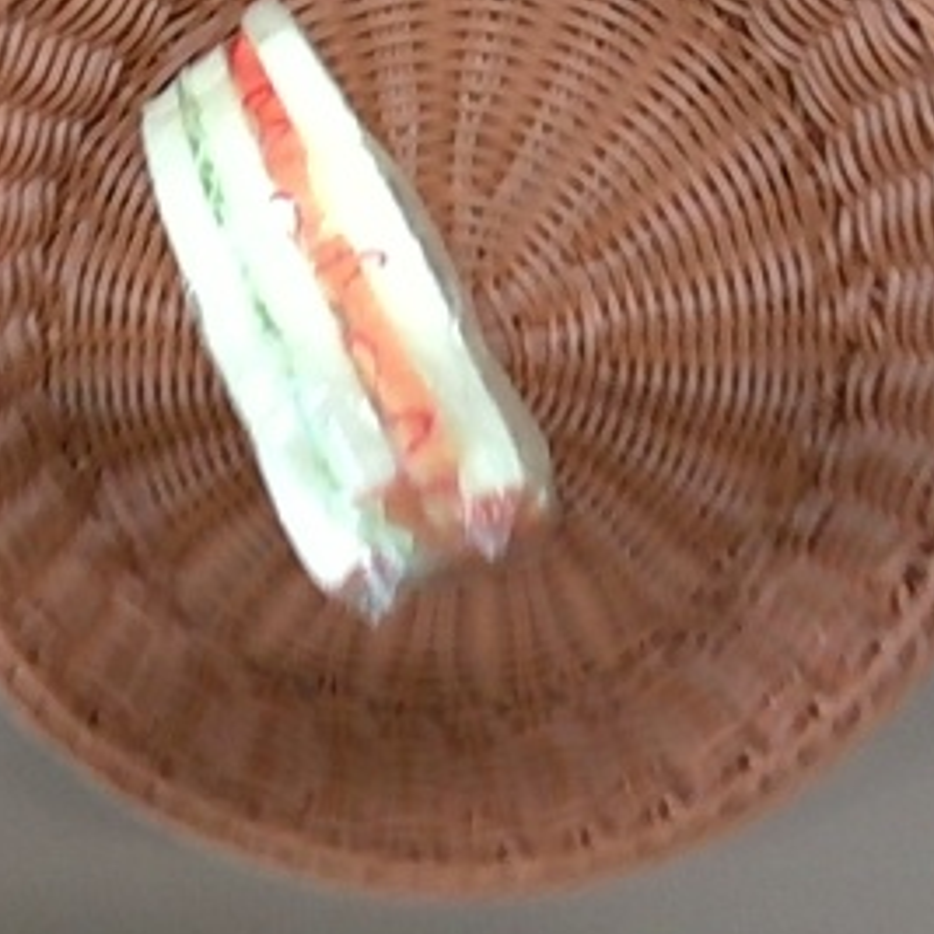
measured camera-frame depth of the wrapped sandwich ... 0.27 metres
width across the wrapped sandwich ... 0.06 metres
